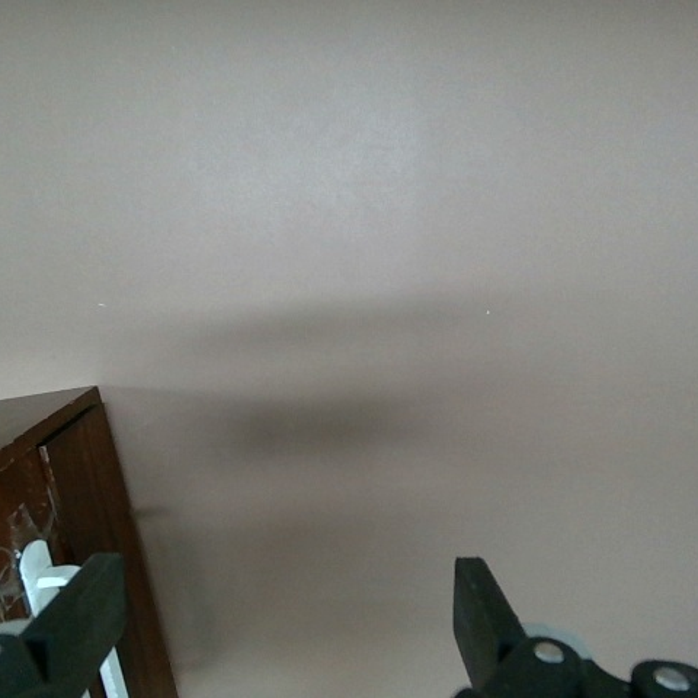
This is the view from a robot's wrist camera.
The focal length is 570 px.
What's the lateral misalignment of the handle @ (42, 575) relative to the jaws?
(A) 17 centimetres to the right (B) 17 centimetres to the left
B
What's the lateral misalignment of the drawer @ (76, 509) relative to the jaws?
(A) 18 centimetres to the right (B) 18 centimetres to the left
B
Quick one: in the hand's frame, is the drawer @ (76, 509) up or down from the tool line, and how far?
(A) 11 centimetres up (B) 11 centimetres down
B
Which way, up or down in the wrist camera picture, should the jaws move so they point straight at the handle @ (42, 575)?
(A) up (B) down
B
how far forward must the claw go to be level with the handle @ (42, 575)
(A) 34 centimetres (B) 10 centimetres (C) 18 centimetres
C
